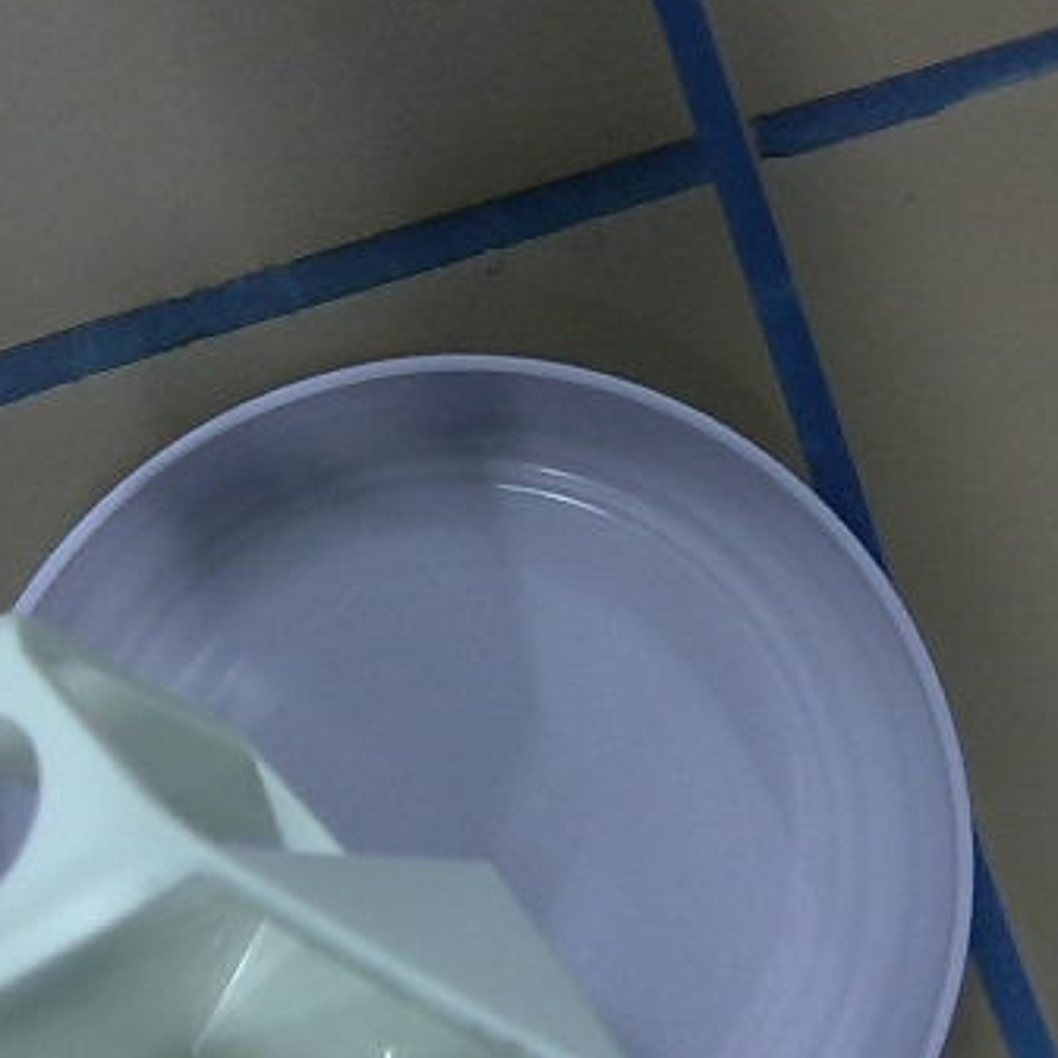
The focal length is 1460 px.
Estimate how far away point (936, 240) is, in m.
0.316
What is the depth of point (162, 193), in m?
0.291
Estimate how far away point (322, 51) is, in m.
0.295
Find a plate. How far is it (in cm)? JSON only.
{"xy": [527, 618], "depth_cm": 29.9}
